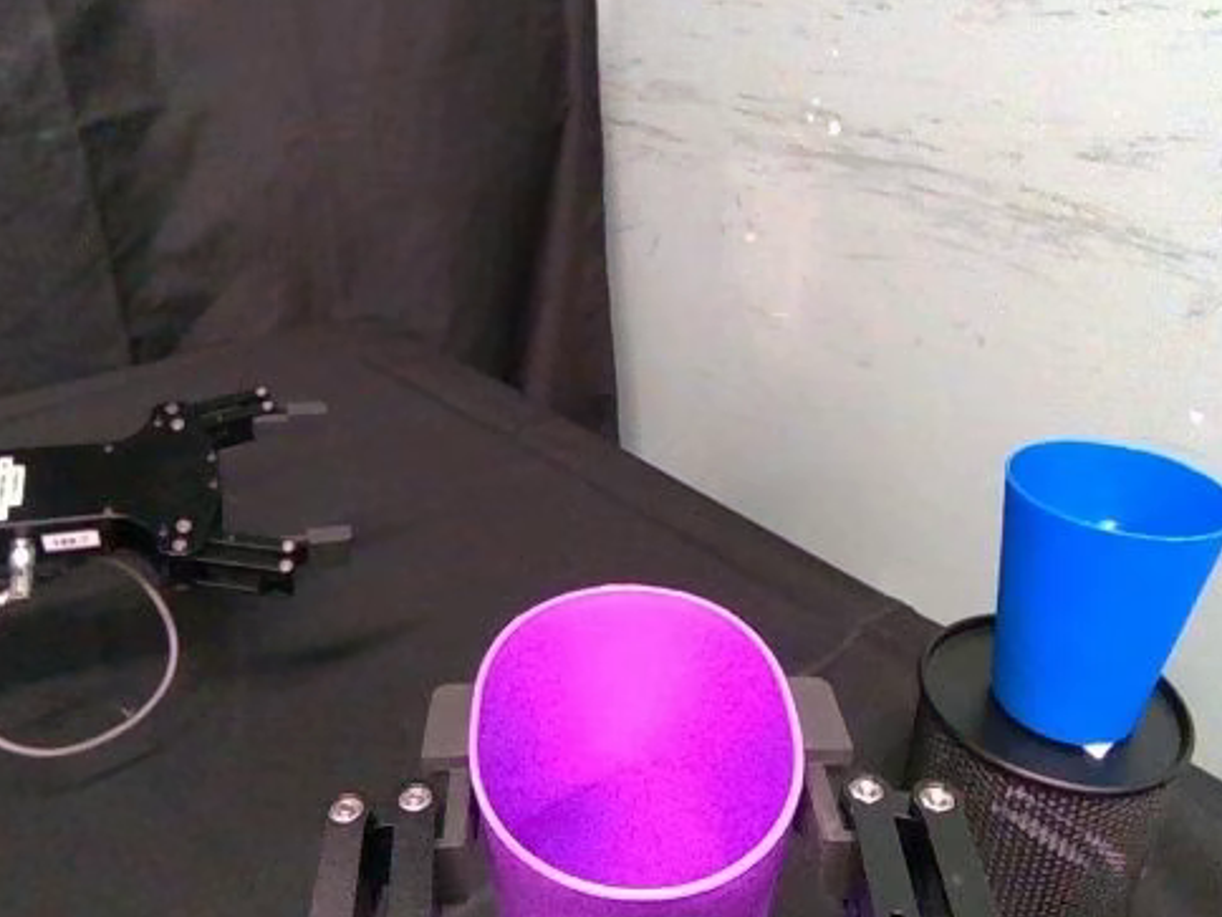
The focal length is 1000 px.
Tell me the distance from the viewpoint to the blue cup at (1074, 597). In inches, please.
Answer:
Close to 11.3 in.
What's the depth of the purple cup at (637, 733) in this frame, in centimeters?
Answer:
It's about 17.3 cm away.
